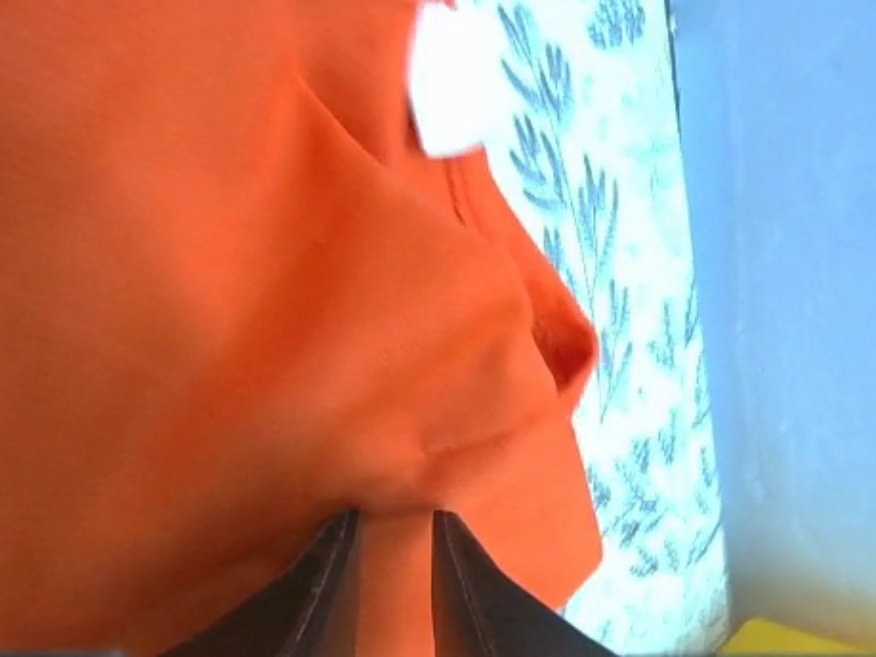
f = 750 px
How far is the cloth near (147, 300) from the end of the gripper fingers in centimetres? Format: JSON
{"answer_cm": 6.4}
